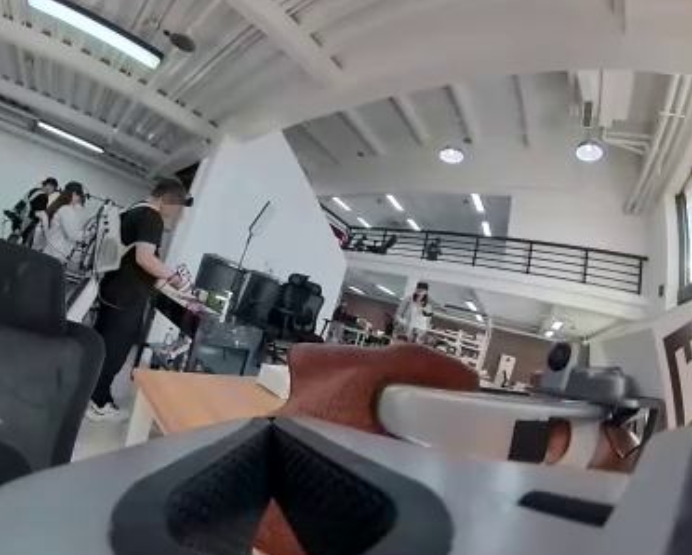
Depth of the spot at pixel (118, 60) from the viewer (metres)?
1.876 m
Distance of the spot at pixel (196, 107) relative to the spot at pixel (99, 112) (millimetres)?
1921 mm
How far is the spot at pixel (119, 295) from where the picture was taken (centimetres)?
134.1 cm
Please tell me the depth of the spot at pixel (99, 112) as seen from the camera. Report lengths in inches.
111.2 in
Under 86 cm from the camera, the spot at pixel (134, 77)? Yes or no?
no
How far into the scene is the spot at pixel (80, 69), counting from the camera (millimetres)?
1694 mm
